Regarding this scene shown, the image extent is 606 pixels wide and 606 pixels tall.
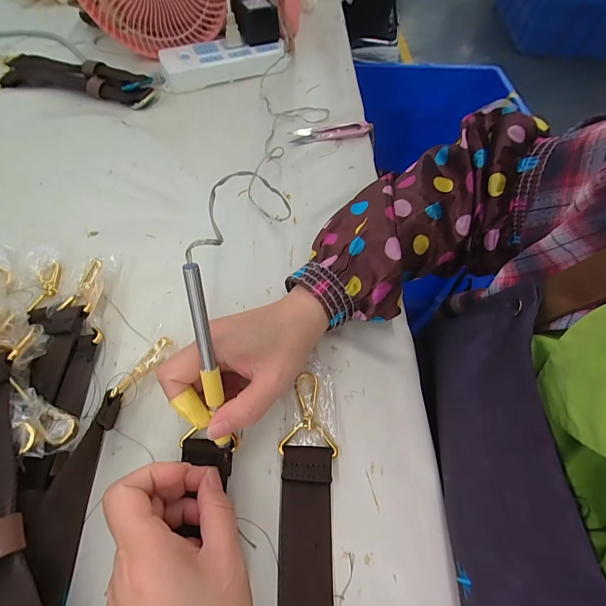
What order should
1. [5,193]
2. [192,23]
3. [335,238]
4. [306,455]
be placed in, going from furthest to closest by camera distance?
[192,23] → [5,193] → [335,238] → [306,455]

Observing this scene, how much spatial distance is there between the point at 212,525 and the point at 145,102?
514 mm

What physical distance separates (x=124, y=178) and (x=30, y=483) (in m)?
0.322

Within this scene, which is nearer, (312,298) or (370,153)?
(312,298)

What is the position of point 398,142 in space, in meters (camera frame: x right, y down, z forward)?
(0.356, -0.596, 1.274)

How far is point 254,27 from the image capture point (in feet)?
1.790

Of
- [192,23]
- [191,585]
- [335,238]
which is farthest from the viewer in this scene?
[192,23]

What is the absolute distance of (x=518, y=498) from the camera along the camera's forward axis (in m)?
0.181

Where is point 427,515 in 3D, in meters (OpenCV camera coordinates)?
(0.083, 0.142, 0.229)

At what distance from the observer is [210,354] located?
0.206m

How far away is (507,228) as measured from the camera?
28.1 cm

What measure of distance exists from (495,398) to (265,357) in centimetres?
15.0

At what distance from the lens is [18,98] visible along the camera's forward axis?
0.473 metres

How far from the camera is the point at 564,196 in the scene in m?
0.237

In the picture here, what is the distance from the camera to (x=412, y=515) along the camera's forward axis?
23.0 cm

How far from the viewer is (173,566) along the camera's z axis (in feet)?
0.539

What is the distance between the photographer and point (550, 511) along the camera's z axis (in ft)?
0.545

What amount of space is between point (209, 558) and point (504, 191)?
1.043 feet

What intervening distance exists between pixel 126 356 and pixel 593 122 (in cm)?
39.7

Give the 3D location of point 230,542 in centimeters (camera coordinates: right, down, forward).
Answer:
(-4.0, 13.1, 18.8)

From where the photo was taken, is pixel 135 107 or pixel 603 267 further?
pixel 135 107

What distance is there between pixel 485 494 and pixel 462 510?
0.022m

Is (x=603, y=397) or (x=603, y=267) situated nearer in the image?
(x=603, y=397)
